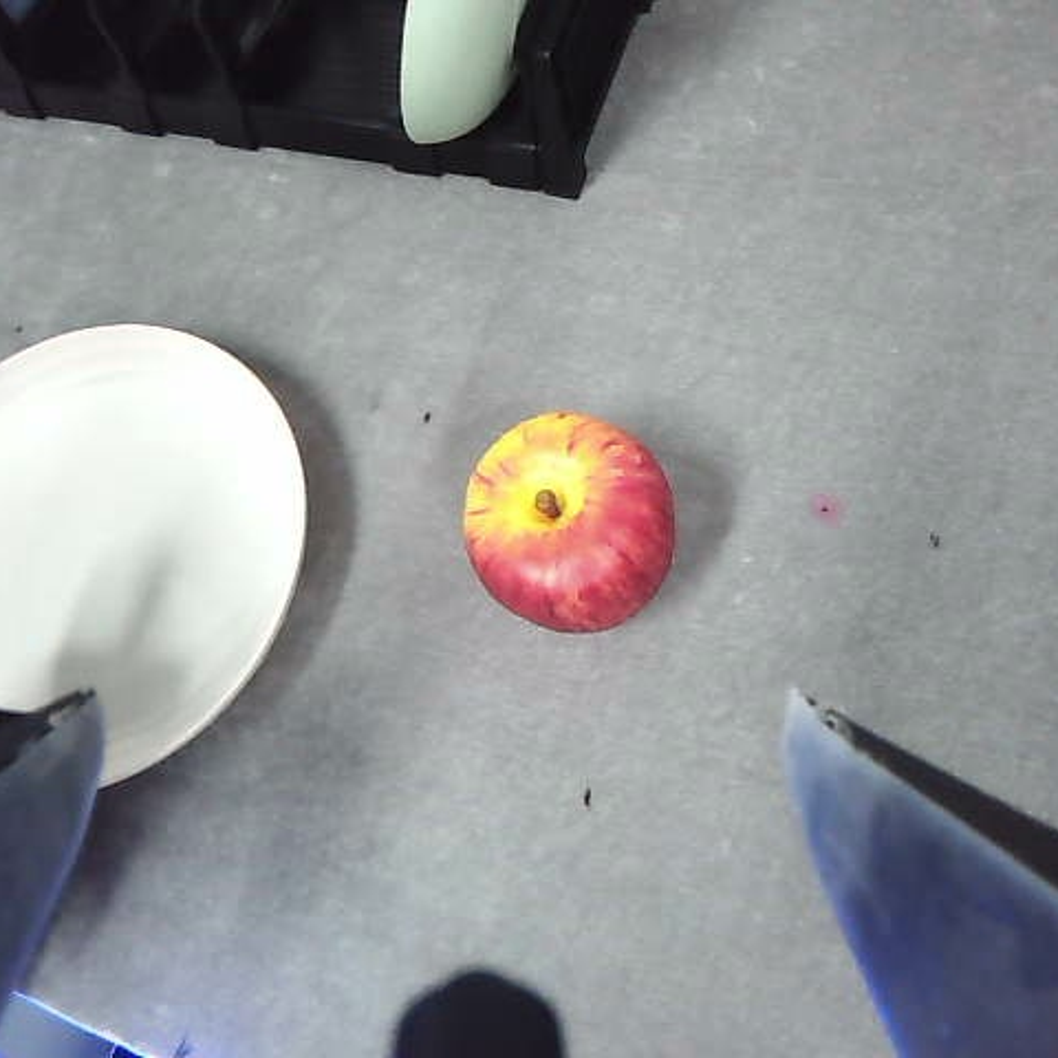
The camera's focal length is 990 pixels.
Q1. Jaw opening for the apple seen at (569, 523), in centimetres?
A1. 6.8

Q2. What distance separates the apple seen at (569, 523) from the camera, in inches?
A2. 12.3

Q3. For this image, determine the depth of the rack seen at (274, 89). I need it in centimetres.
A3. 47.3

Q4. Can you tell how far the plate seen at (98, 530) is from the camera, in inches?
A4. 16.8

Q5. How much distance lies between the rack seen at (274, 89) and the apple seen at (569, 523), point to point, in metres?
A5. 0.289

